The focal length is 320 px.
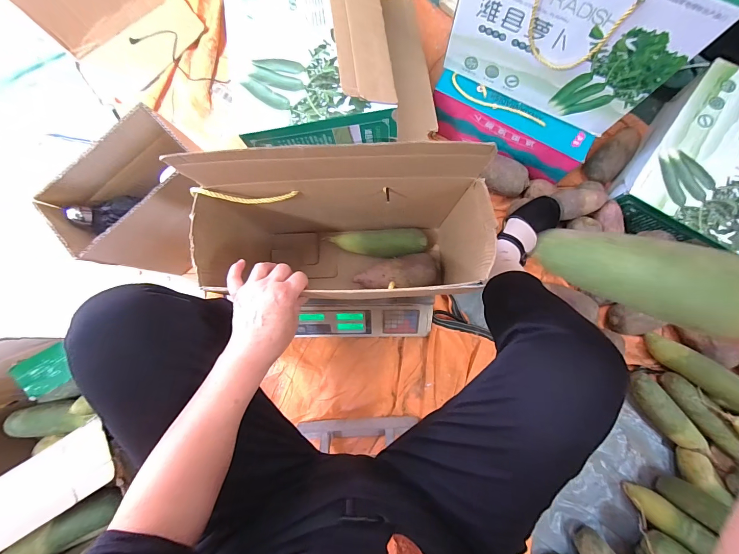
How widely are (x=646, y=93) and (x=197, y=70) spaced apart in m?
0.98

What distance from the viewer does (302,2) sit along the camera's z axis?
1.829 feet

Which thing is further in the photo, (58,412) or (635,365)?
(635,365)

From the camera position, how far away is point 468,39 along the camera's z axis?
597mm

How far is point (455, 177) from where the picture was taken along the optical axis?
0.40 metres

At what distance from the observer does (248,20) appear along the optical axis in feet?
1.83

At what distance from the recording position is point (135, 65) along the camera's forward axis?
2.762 feet

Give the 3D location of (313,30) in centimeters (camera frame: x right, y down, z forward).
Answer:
(-9.4, -41.7, 54.5)

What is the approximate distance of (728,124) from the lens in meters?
0.65

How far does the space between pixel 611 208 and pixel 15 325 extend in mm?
1555

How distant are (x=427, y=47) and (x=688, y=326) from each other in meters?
0.90

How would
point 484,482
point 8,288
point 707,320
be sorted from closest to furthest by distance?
point 707,320 → point 484,482 → point 8,288

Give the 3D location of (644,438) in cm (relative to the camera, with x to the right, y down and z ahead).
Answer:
(60.8, 35.9, 71.4)

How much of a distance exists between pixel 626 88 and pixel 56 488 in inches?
42.58

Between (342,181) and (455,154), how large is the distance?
0.504ft

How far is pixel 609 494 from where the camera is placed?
2.302 feet

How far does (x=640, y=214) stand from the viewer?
680mm

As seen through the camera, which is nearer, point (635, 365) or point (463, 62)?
point (463, 62)

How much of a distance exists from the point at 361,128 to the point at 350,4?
18.9 centimetres

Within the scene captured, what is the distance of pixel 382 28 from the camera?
53.1 cm

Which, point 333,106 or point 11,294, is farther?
point 11,294

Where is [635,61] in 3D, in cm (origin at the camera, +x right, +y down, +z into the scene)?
(41.0, -33.2, 49.8)

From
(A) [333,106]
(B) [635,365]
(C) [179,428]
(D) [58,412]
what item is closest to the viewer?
(C) [179,428]
